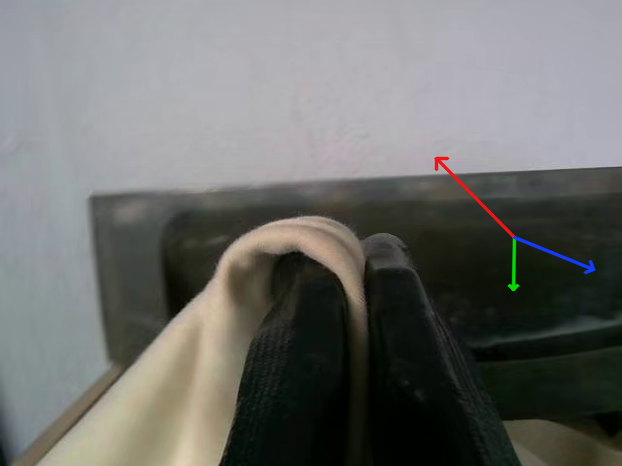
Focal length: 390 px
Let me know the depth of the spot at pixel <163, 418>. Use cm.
8.5
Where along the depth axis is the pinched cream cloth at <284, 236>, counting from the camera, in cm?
7.7
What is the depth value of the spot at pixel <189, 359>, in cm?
8.5
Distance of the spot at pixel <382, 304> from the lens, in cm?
6.4
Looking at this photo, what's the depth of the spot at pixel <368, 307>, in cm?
6.7
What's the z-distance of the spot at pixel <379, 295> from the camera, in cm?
6.6
